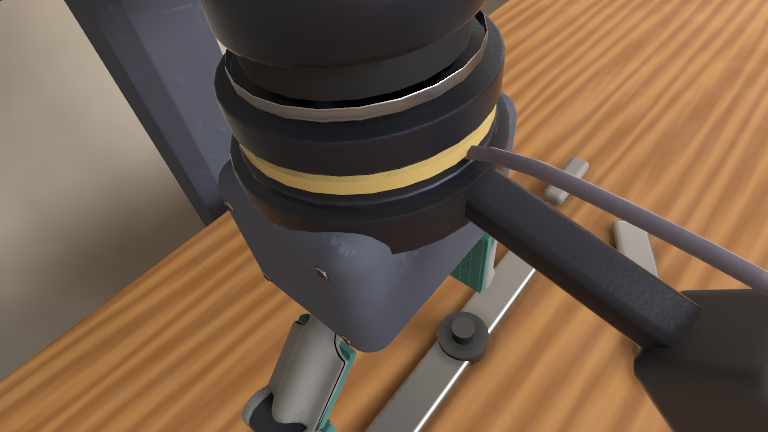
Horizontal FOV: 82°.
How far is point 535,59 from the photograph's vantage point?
558 millimetres

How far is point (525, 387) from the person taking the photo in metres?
0.293

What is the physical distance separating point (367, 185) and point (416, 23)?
0.031 m

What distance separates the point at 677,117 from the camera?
0.456m

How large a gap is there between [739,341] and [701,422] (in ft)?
0.053

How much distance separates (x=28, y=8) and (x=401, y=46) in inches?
29.23

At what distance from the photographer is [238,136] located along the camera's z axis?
90 mm

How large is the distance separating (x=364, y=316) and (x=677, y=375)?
2.43 inches

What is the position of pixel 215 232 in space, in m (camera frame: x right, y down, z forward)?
(-0.159, 0.016, 0.417)

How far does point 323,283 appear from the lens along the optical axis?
0.326ft

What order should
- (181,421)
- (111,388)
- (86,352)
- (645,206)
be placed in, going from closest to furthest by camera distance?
(181,421)
(111,388)
(86,352)
(645,206)

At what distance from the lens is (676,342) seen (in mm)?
78

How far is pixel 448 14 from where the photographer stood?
70 millimetres

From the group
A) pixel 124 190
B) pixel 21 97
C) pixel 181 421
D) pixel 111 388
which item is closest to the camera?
pixel 181 421

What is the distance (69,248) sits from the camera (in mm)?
764

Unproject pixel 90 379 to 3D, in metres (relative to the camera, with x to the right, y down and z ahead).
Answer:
(-0.219, 0.122, 0.330)

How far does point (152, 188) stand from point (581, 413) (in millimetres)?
808

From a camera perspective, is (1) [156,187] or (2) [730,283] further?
(1) [156,187]

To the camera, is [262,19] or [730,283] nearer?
[262,19]

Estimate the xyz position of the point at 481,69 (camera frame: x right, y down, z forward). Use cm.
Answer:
(1.9, -2.9, 8.7)

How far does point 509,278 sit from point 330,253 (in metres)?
0.275

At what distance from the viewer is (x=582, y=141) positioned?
1.468 ft

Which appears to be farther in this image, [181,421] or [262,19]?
[181,421]
